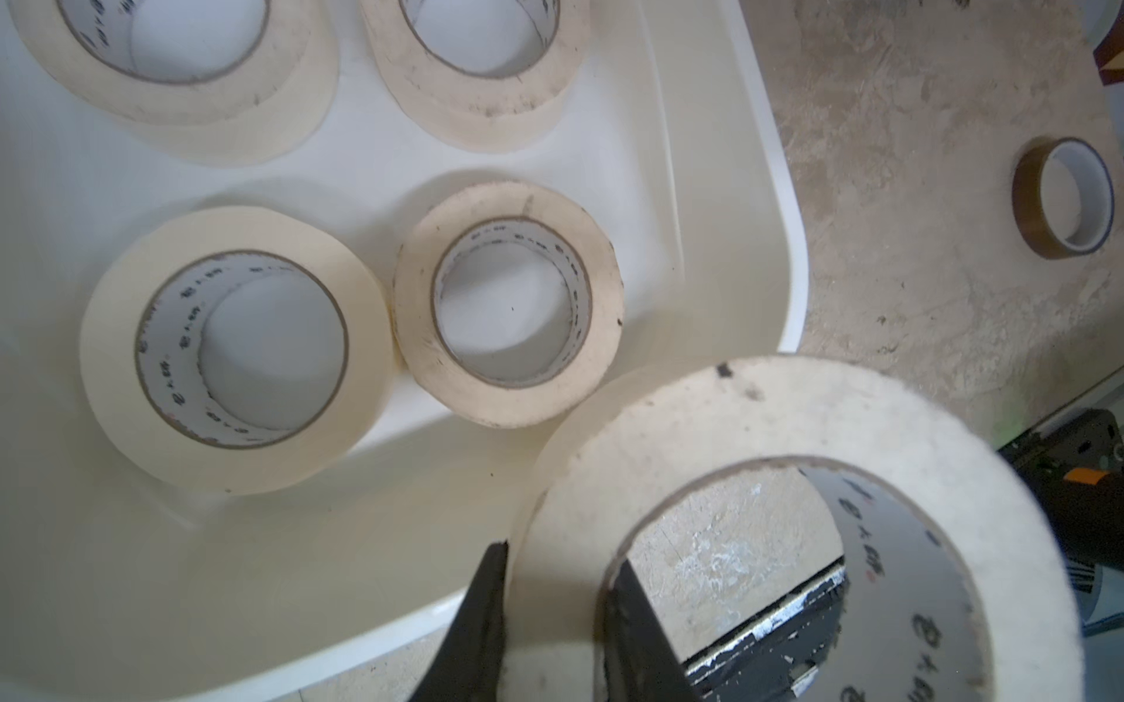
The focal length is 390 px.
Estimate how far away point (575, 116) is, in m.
0.243
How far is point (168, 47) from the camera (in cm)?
19.9
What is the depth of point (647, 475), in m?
0.074
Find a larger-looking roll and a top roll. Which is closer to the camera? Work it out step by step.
Larger-looking roll: at (236, 115), depth ≈ 17.2 cm
Top roll: at (486, 113), depth ≈ 19.5 cm
Depths: 17.2 < 19.5
Answer: larger-looking roll
